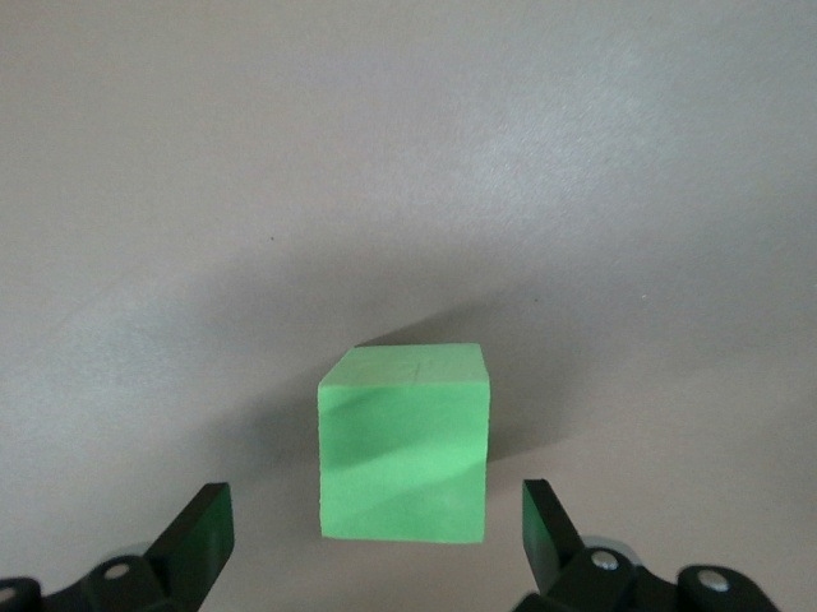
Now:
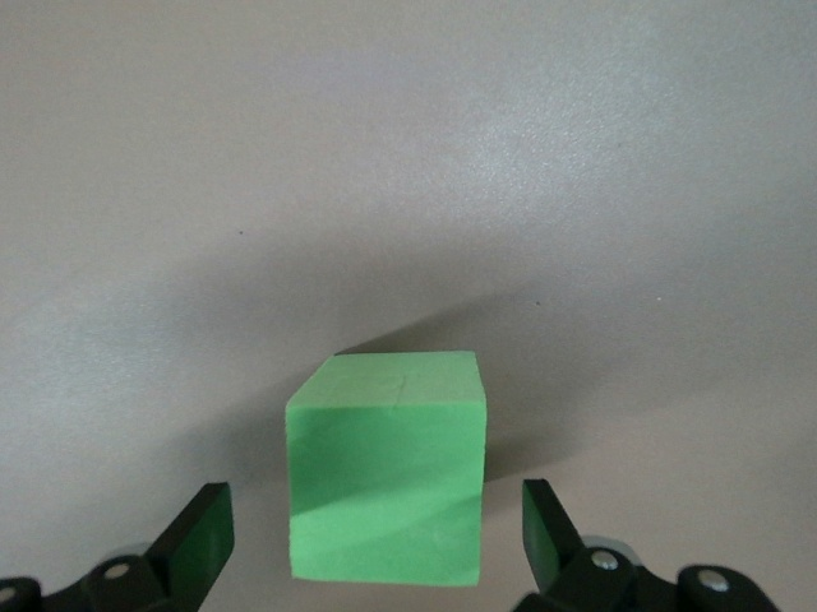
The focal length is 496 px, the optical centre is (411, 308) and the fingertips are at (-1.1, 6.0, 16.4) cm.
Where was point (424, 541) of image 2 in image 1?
[436, 504]
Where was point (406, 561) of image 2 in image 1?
[421, 522]
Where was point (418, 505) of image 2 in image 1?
[431, 472]
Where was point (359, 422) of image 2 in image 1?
[381, 400]
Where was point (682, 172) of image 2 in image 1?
[663, 184]
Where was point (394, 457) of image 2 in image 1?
[410, 430]
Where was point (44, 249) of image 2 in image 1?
[97, 253]
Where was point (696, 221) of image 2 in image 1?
[676, 227]
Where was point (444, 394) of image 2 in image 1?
[454, 376]
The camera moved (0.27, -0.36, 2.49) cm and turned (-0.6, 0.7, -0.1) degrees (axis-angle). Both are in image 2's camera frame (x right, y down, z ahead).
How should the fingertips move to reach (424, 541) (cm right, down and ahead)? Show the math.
Match in image 1: (436, 504)
Lens distortion: small
Without the rotation = (436, 504) rotated by (0.6, -0.7, 0.1) degrees = (430, 498)
Parallax in y = 498 − 541 = -43 px
Pixels from centre = 498 − 308 = 190 px
Depth = (focal length × move down − pixels from centre × move ahead) / parallax = (496 × (-0.36) − 190 × 2.49) / (-43) = (-178.56 − 473.1) / (-43) = -651.66 / (-43) = 15.2 cm
Right of the camera = (x − centre x) × depth / focal length = (424 − 411) × 15.2 / 496 = 0.4 cm
Down from the camera = (y − centre y) × depth / focal length = (541 − 308) × 15.2 / 496 = 7.1 cm
Offset = (right, down, depth) − fingertips = (0.4, 7.1, 15.2) − (-1.1, 6.0, 16.4) = (1.5, 1.1, -1.2) cm
Between the fingers? maybe
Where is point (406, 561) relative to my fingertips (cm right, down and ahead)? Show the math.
Match in image 1: (421, 522)
Lens distortion: small
Without the rotation = (421, 522) rotated by (0.6, -0.7, 0.1) degrees = (415, 516)
Parallax in y = 516 − 561 = -45 px
Pixels from centre = 516 − 308 = 208 px
Depth = (focal length × move down − pixels from centre × move ahead) / parallax = (496 × (-0.36) − 208 × 2.49) / (-45) = (-178.56 − 517.92) / (-45) = -696.48 / (-45) = 15.5 cm
Right of the camera = (x − centre x) × depth / focal length = (406 − 411) × 15.5 / 496 = -0.2 cm
Down from the camera = (y − centre y) × depth / focal length = (561 − 308) × 15.5 / 496 = 7.9 cm
Offset = (right, down, depth) − fingertips = (-0.2, 7.9, 15.5) − (-1.1, 6.0, 16.4) = (0.9, 1.9, -0.9) cm
Between the fingers? no
